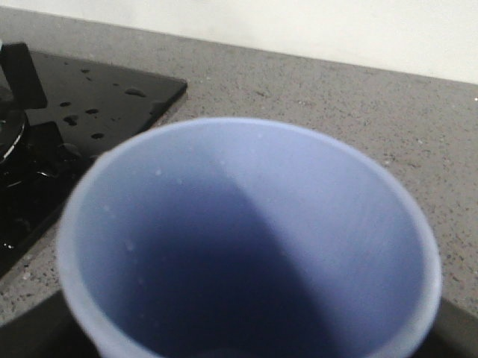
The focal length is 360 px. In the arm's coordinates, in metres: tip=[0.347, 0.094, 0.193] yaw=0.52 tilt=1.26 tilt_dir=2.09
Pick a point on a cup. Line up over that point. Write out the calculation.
Cup: at (222, 238)
Spot straight below the gripper: (244, 270)
Error right in the image ≈ -0.006 m
Error up in the image ≈ 0.003 m
Image right, in the arm's axes = (cos(yaw), sin(yaw)) = (cos(0.52), sin(0.52)) = (0.868, 0.497)
Image up, in the arm's axes = (-sin(yaw), cos(yaw)) = (-0.497, 0.868)
Move = error right * image right + error up * image up = -0.006 * (0.868, 0.497) + 0.003 * (-0.497, 0.868) = (-0.007, 0.000) m
Goal = tip + move = (0.347, 0.094) + (-0.007, 0.000) = (0.340, 0.094) m
Length of the move = sqrt((-0.007)^2 + 0.000^2) = 0.007 m
Lined up before the move (within 0.02 m)? 0.007 < 0.02, so yes
